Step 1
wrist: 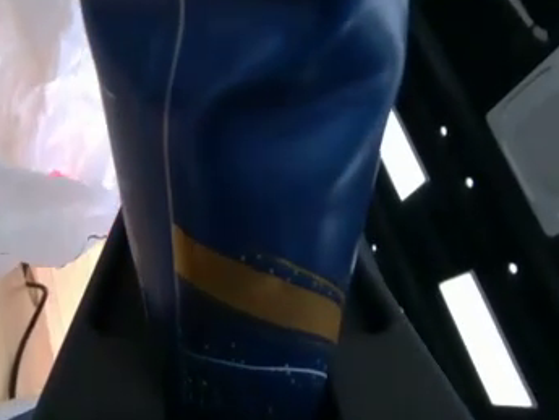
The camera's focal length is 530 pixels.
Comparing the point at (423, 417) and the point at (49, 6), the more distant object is the point at (49, 6).
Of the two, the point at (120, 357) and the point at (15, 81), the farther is the point at (15, 81).
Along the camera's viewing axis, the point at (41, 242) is 20.8 centimeters out.
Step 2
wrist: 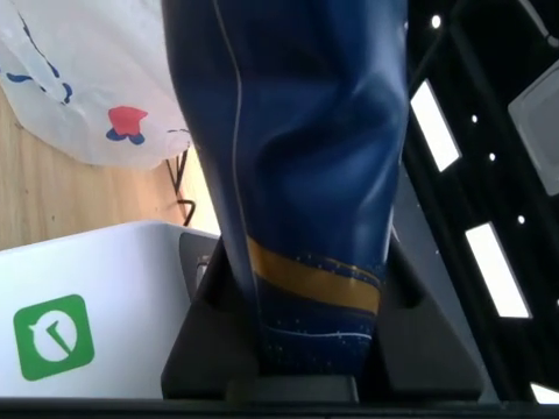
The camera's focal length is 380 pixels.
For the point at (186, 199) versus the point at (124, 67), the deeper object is the point at (186, 199).
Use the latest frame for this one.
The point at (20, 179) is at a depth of 15.3 centimeters.
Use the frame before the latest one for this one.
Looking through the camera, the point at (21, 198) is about 18.3 centimeters away.
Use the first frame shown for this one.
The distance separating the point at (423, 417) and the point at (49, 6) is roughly 33.9 centimeters.
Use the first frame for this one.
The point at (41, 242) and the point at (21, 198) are 3.0 centimeters apart.
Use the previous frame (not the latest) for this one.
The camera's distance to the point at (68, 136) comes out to 32.6 centimeters.
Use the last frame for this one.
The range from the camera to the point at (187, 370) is 6.8 centimeters.
